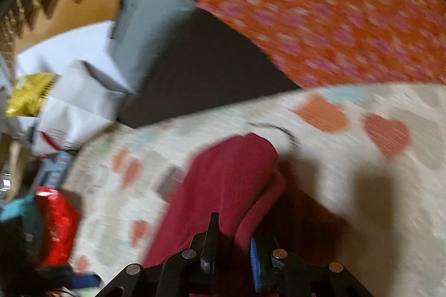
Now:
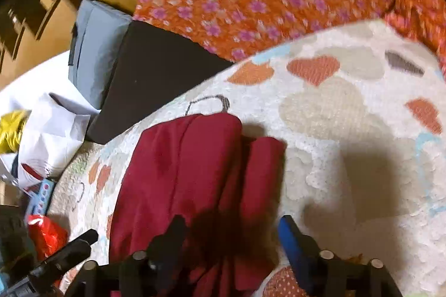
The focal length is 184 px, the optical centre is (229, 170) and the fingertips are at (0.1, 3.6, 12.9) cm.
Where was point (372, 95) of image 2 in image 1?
[428, 187]
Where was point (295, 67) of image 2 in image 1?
[370, 126]
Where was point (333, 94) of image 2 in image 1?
[399, 177]
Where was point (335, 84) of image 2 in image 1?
[403, 165]
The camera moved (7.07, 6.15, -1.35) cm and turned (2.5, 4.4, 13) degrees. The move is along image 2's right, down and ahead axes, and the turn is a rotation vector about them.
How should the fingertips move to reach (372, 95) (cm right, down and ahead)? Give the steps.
Same point in image 1: (428, 187)
Lens distortion: too large to triangulate
Depth by eye ≈ 15.9 cm
Right of the camera ≈ 17.5 cm
Down from the camera ≈ -9.2 cm
From the fingertips = (right, down, depth) - fingertips = (17.5, -9.2, 15.9) - (0.1, 3.6, 12.9) = (17.4, -12.8, 3.0) cm
Between the fingers? no
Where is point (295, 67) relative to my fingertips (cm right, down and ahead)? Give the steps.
Same point in image 1: (370, 126)
Lens distortion: large, but it has little effect on this depth
Without the rotation = (370, 126) rotated by (-2.5, -4.4, -13) degrees = (336, 109)
Shift in y = 109 - 67 = 42 px
Pixels from centre = 109 - 170 = -61 px
Depth = (focal length × move down - pixels from centre × move ahead) / shift = (184 × 6.15 - (-61) × (-1.35)) / 42 = (1131.6 - 82.35) / 42 = 1049.25 / 42 = 25.0 cm
Right of the camera ≈ 10.8 cm
Down from the camera ≈ -16.8 cm
From the fingertips = (right, down, depth) - fingertips = (10.8, -16.8, 25.0) - (0.1, 3.6, 12.9) = (10.7, -20.4, 12.1) cm
Between the fingers? no
